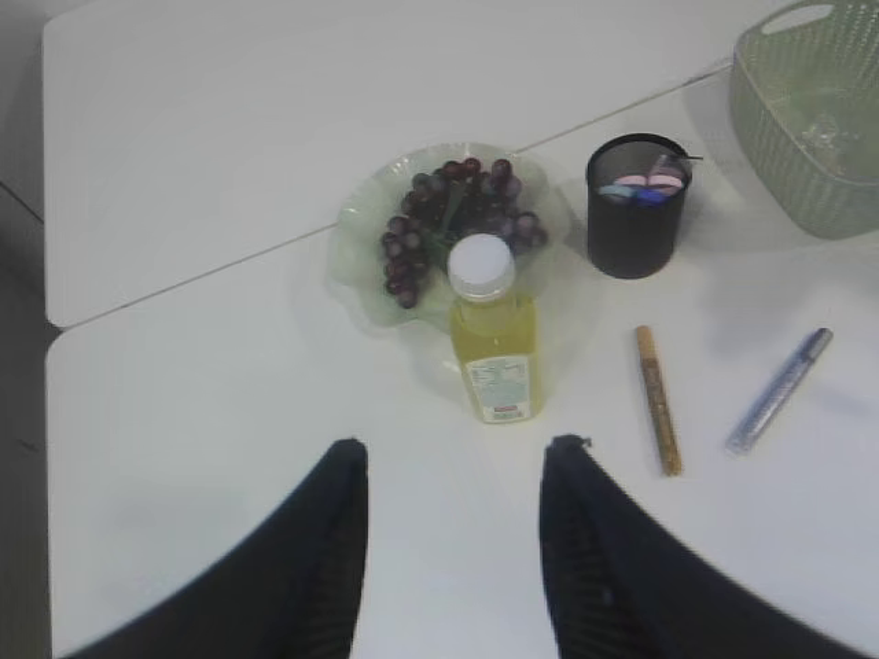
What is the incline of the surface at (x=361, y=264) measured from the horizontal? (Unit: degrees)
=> About 43°.
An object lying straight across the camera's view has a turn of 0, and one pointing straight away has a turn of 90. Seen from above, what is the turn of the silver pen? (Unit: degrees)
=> About 47°.
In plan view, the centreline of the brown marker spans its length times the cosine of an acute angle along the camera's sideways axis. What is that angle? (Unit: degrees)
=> About 88°.
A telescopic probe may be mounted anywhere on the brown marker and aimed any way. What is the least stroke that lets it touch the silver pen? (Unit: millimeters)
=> About 38 mm.
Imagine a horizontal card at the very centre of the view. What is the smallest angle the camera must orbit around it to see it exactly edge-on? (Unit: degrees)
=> About 59°.
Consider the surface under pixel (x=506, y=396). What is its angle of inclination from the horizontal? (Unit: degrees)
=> About 89°.
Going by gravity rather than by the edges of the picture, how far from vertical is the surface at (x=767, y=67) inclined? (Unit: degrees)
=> About 12°.
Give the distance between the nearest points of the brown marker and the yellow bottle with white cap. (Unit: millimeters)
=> About 84 mm.
